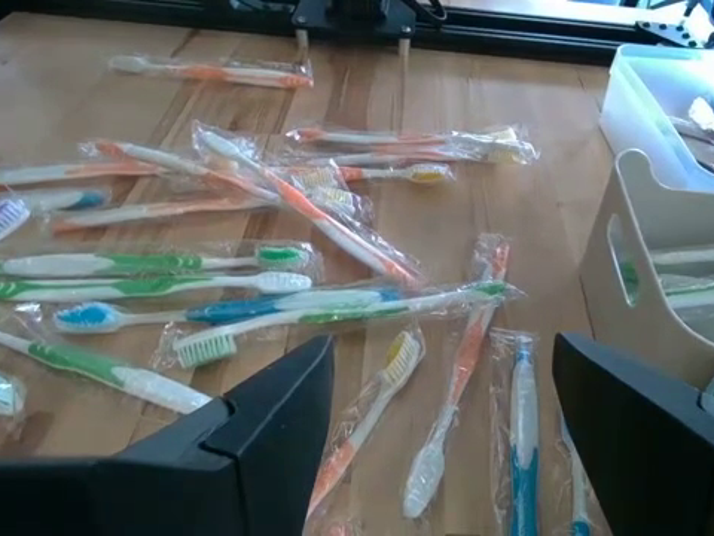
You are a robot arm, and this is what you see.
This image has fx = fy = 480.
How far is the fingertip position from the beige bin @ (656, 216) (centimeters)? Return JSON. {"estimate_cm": 25}
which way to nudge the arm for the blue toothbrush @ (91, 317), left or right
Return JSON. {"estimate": "left"}
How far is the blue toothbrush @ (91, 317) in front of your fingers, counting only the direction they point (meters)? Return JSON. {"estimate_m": 0.13}
